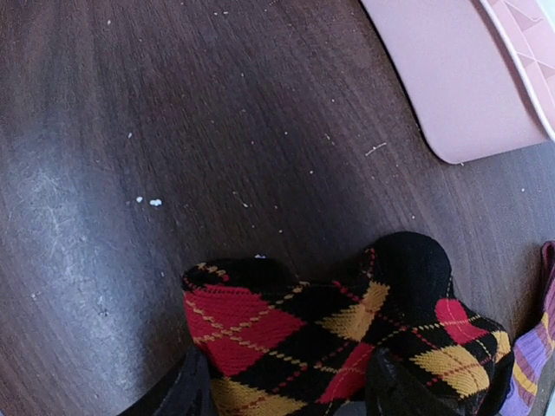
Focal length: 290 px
- more distant of the spot at 219,349 / the spot at 307,275: the spot at 307,275
- 3D distance between the spot at 284,215 and the spot at 219,349: 7 cm
- the spot at 417,341 distance from lens: 13 cm
- distance camera to the spot at 76,271: 10 cm
- 3D dist the spot at 179,272 to the spot at 76,271: 4 cm
- the spot at 284,215 depth (from camera): 13 cm
- viewer distance to the spot at 268,154: 13 cm
